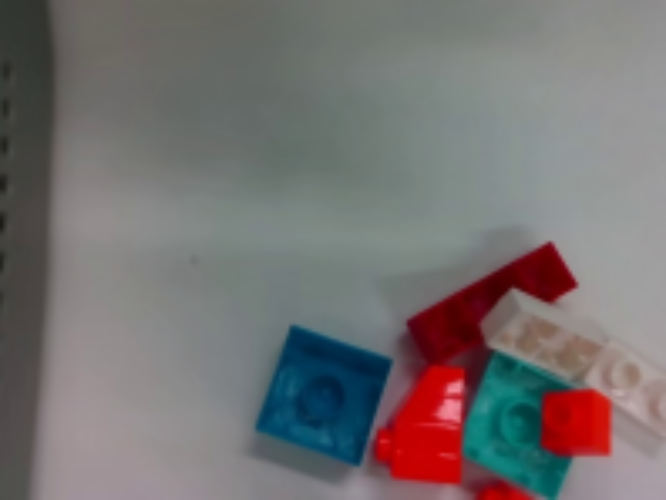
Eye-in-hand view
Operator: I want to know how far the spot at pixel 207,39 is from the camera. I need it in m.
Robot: 0.207
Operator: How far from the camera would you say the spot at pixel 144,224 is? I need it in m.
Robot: 0.198
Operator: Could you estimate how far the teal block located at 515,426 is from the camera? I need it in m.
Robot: 0.180
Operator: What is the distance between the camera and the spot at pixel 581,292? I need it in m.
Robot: 0.194
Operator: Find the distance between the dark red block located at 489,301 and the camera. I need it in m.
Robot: 0.187
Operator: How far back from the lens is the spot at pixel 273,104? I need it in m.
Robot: 0.204
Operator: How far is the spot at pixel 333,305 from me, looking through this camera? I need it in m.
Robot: 0.194
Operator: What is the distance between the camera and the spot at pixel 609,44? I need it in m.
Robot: 0.206
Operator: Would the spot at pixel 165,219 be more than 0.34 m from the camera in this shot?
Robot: no
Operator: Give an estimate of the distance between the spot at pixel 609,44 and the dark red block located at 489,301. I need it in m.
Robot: 0.094
